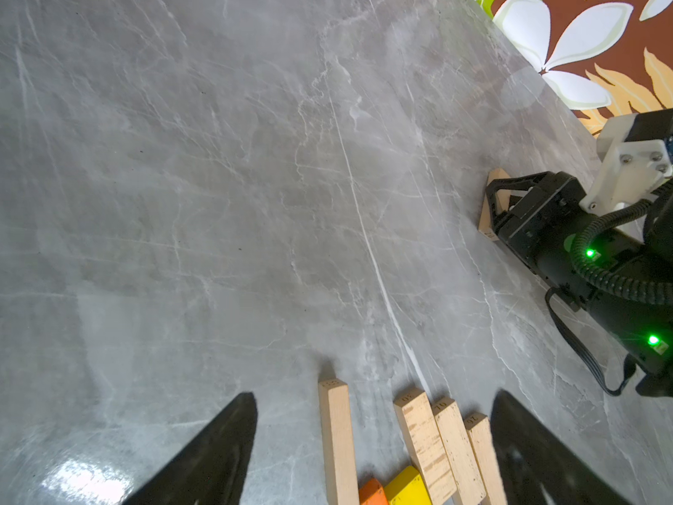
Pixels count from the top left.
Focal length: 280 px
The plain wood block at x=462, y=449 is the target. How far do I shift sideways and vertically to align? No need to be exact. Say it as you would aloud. Right: seven centimetres and down: sixteen centimetres.
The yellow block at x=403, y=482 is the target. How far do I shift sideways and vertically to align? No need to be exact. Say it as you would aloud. Right: two centimetres and down: fifteen centimetres.
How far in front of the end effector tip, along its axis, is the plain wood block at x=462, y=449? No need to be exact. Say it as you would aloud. Eight centimetres.
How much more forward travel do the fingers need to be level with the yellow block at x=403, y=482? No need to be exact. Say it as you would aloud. Five centimetres.
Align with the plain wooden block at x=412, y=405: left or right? Right.
